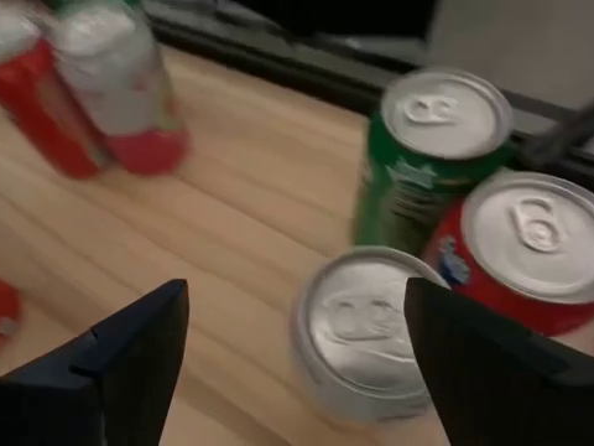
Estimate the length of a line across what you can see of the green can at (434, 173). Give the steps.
Physical span ≈ 9.4 cm
Endpoints: (423, 252), (451, 69)
Span in pixels = √((451 - 423)² + (252 - 69)²) = 185 px
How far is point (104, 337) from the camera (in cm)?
7.0
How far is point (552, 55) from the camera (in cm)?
35.5
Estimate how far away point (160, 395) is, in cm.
8.3
